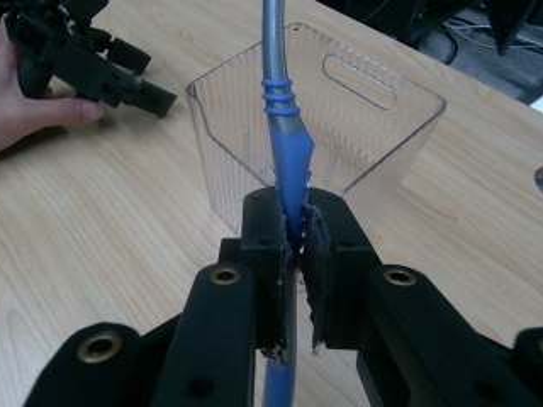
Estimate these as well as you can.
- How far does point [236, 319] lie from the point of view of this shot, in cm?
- ~6.0 centimetres.
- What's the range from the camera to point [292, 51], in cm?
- ~24.3 centimetres.
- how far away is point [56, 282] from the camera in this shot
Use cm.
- ~23.8 centimetres.
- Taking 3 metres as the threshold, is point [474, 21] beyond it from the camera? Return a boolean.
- False
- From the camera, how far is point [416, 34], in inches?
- ~63.2 inches.
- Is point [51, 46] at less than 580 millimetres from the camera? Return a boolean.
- True
